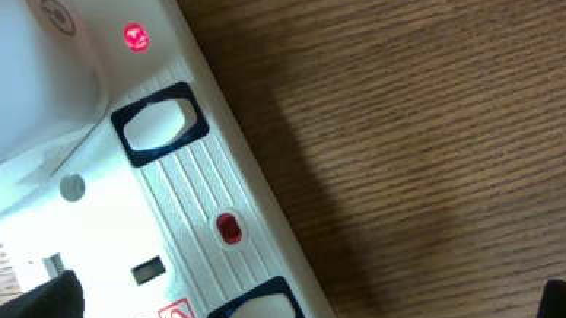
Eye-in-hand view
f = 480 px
Work out how much the end effector should move sideways and vertically to point at the red lamp near (x=134, y=40).
44 millimetres to the left, 42 millimetres up

Distance the end effector must still advance to draw level with the red lamp near (x=134, y=40)?
45 millimetres

